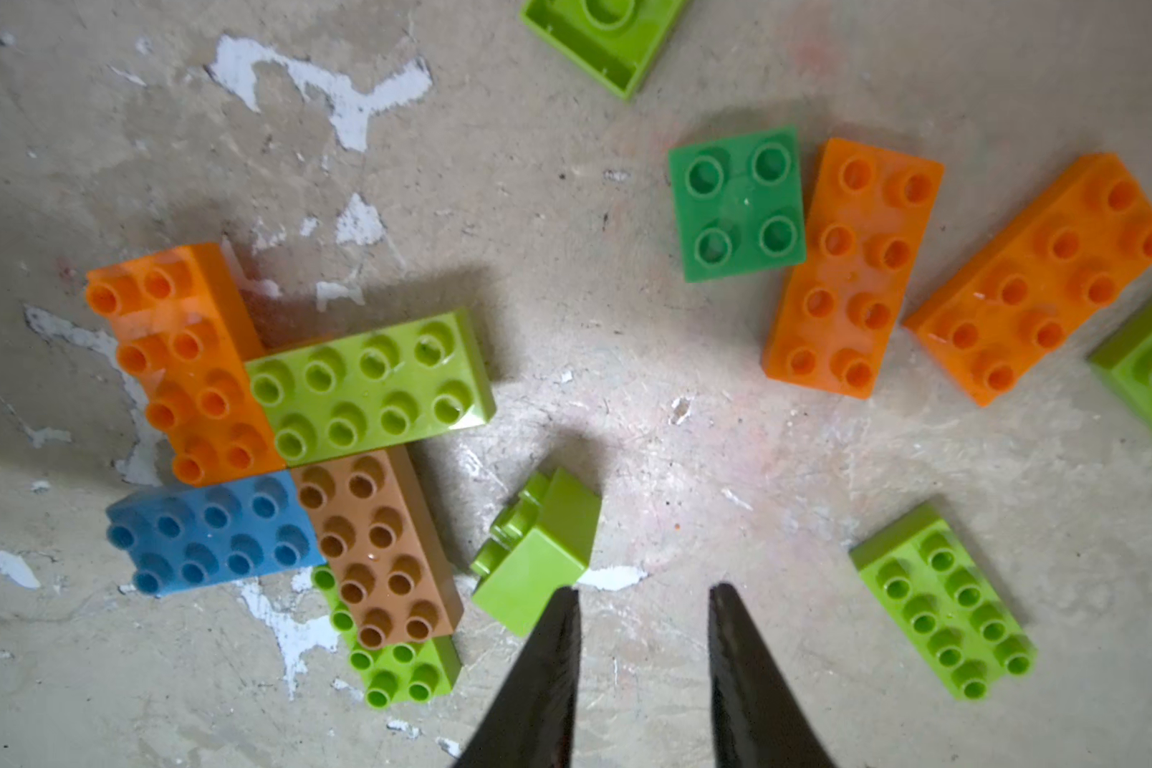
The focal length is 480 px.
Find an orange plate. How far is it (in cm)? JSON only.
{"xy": [168, 299], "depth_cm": 13.1}
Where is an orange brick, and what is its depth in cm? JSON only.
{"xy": [1056, 266], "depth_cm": 13.2}
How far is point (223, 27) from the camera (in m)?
0.133
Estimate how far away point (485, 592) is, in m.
0.139
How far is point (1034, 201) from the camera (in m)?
0.135
